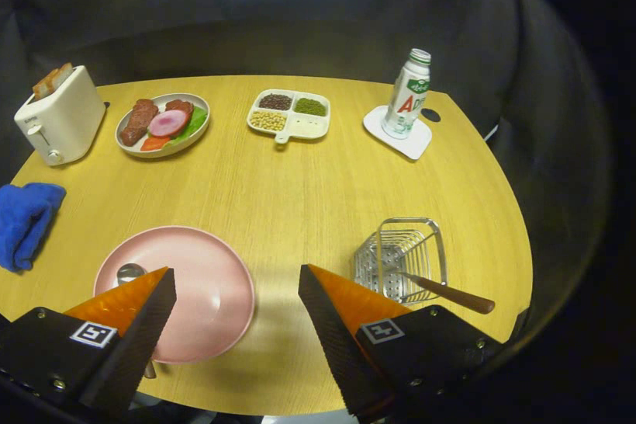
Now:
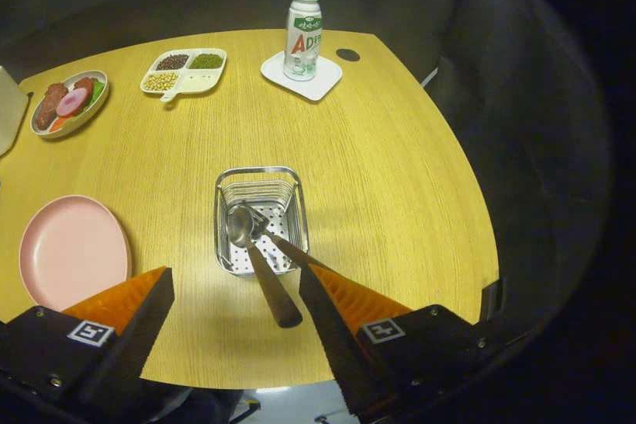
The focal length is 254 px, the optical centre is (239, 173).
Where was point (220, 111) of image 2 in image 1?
[331, 160]
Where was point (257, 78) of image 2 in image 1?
[361, 131]
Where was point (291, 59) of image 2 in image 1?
[395, 117]
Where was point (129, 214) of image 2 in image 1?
[246, 253]
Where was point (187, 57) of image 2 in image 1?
[290, 99]
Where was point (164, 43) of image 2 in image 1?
[264, 79]
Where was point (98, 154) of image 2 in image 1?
[204, 184]
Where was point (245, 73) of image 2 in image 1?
[348, 124]
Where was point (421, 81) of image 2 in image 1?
[487, 142]
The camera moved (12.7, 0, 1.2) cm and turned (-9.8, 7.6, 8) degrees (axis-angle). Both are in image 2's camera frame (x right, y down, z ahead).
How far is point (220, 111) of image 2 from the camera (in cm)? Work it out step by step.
Match in image 1: (331, 160)
Lens distortion: too large to triangulate
Depth by eye ≈ 41.1 cm
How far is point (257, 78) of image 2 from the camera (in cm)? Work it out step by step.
Match in image 1: (361, 131)
Lens distortion: too large to triangulate
Depth by eye ≈ 45.1 cm
